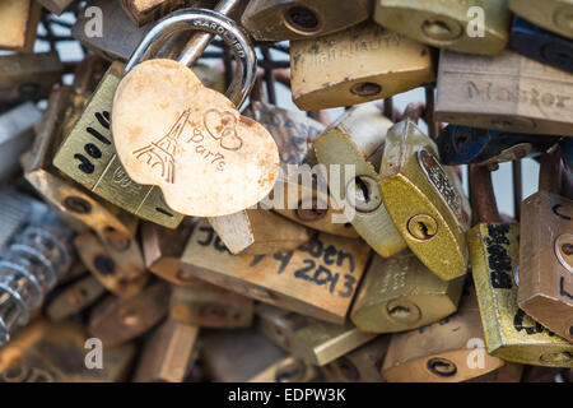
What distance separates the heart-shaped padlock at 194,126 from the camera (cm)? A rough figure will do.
35 cm

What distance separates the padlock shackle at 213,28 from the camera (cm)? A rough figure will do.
36 cm

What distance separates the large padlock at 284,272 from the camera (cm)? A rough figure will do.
43 cm

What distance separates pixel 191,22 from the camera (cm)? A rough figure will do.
35 cm

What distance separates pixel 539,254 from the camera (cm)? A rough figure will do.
36 cm

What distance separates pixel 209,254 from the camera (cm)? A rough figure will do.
44 cm

